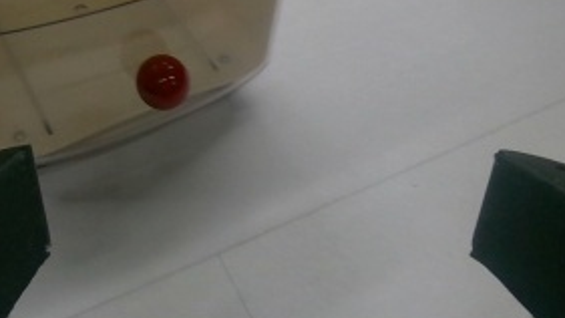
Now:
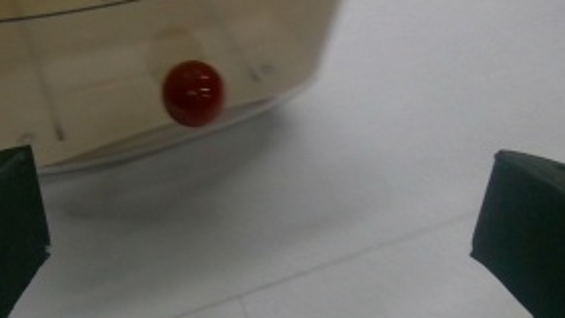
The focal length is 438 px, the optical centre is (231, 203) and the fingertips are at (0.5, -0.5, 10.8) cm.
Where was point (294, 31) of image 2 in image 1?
[244, 25]
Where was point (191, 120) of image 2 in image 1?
[164, 104]
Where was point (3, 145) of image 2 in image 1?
[1, 145]
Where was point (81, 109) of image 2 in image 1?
[65, 106]
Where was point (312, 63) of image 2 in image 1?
[262, 52]
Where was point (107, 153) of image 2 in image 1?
[92, 142]
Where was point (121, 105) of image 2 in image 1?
[100, 100]
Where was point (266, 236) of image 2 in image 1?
[237, 202]
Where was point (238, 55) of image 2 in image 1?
[198, 48]
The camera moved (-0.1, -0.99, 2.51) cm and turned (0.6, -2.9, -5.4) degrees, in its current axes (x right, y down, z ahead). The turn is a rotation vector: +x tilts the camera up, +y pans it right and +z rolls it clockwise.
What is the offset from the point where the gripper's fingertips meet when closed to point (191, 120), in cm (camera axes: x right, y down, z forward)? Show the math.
Same point in image 1: (164, 104)
Lens distortion: small
With the camera's turn undone = (164, 104) rotated by (-0.6, 2.9, 5.4) degrees = (196, 105)
Parallax in y = 105 - 120 = -15 px
Pixels from centre = 105 - 203 = -98 px
Depth = (focal length * move down - pixels from centre * move ahead) / parallax = (438 * (-0.99) - (-98) * 2.51) / (-15) = (-433.62 - (-245.98)) / (-15) = -187.64 / (-15) = 12.5 cm
Right of the camera = (x - centre x) * depth / focal length = (191 - 231) * 12.5 / 438 = -1.1 cm
Down from the camera = (y - centre y) * depth / focal length = (120 - 203) * 12.5 / 438 = -2.4 cm
From the fingertips = (right, down, depth) - fingertips = (-1.1, -2.4, 12.5) - (0.5, -0.5, 10.8) = (-1.6, -1.9, 1.7) cm
Between the fingers? no
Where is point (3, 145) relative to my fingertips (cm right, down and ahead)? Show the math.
Same point in image 1: (1, 145)
Lens distortion: small
With the camera's turn undone = (1, 145) rotated by (-0.6, 2.9, 5.4) degrees = (35, 131)
Parallax in x = 35 - 3 = 32 px
Pixels from centre = 35 - 231 = -196 px
Depth = (focal length * move right - pixels from centre * move ahead) / parallax = (438 * (-0.1) - (-196) * 2.51) / 32 = (-43.8 - (-491.96)) / 32 = 448.16 / 32 = 14.0 cm
Right of the camera = (x - centre x) * depth / focal length = (3 - 231) * 14.0 / 438 = -7.3 cm
Down from the camera = (y - centre y) * depth / focal length = (145 - 203) * 14.0 / 438 = -1.9 cm
From the fingertips = (right, down, depth) - fingertips = (-7.3, -1.9, 14.0) - (0.5, -0.5, 10.8) = (-7.8, -1.4, 3.2) cm
Between the fingers? no
